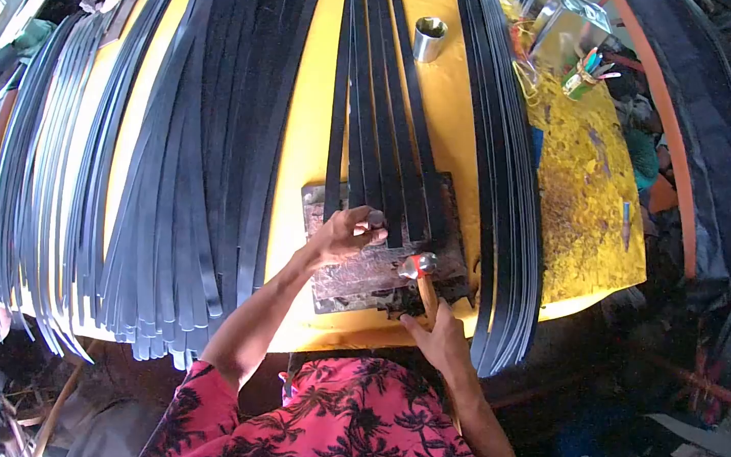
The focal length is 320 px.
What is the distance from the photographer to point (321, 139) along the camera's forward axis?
63.1cm

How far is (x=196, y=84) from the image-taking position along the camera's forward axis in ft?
1.929

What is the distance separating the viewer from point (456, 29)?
67.5cm

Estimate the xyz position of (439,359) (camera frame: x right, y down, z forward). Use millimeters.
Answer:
(112, 197, 435)

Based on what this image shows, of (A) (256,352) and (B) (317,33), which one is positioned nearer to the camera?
(A) (256,352)

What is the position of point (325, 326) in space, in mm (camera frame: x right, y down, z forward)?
(-77, 187, 580)

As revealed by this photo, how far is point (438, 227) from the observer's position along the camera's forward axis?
1.920 feet

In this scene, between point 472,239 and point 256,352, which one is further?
point 472,239

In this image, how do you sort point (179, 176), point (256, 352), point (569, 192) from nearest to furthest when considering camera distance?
point (256, 352), point (179, 176), point (569, 192)

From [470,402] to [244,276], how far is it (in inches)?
18.07

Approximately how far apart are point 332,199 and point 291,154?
0.138 meters

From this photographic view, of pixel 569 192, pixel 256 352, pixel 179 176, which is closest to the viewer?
pixel 256 352

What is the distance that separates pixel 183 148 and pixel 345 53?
429 mm

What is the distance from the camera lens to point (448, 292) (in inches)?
22.64

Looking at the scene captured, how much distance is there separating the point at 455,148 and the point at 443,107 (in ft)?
0.334

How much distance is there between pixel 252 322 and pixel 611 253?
2.603 feet

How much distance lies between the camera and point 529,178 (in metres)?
0.611

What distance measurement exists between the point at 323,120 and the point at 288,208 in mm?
204

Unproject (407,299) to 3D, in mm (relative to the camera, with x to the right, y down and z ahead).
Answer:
(80, 133, 579)

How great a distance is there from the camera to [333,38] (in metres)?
0.675

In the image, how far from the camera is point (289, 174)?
61.7 centimetres

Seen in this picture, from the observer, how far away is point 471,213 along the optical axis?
619mm
